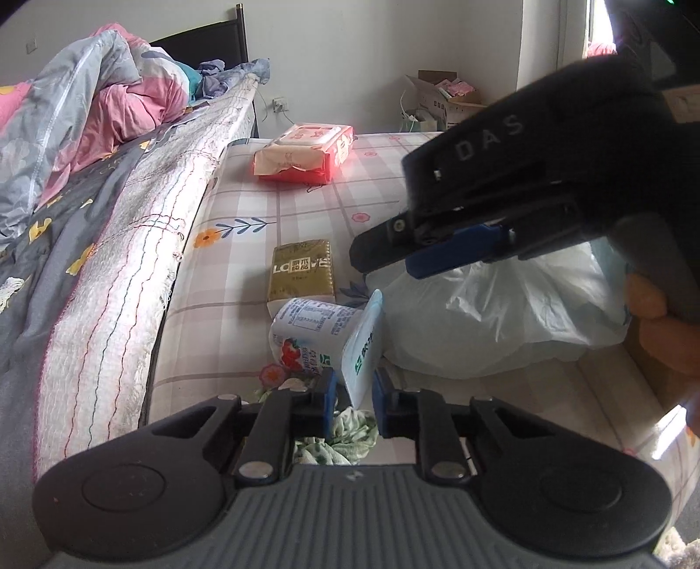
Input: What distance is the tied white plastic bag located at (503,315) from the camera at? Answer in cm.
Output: Its depth is about 18.6 centimetres.
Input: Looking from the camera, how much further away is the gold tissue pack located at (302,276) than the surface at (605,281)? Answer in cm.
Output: 7.4 centimetres.
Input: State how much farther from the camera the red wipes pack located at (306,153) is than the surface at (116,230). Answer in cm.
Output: 12.6 centimetres behind.
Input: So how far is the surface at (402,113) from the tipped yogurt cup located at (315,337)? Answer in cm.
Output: Best guess: 184.3 centimetres.
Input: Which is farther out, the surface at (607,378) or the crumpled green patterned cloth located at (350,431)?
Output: The more distant is the surface at (607,378).
